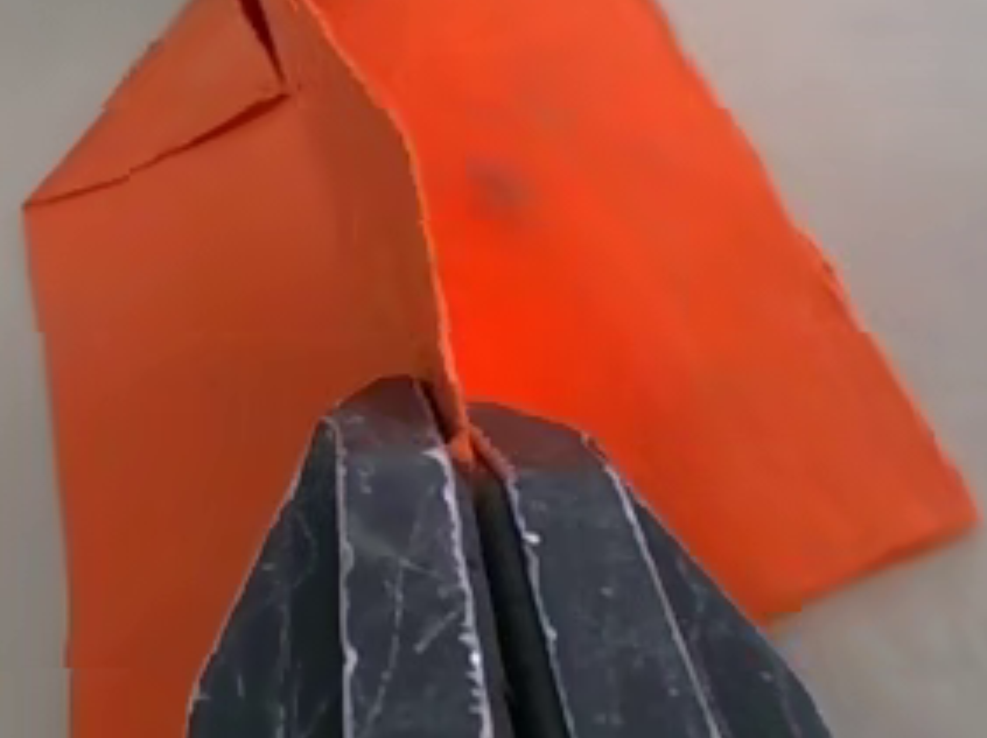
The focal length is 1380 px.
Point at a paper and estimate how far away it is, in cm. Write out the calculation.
Location: (449, 99)
Endpoints: (62, 492), (708, 94)
Span in pixels = sqrt((708 - 62)**2 + (492 - 94)**2) = 759 px
Physical span ~ 7.0 cm
Depth = focal length * physical span / span in pixels = 1380 * 7.0 / 759 = 12.7 cm
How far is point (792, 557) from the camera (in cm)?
9.8
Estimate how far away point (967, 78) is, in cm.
11.5
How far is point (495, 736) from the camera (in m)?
0.062
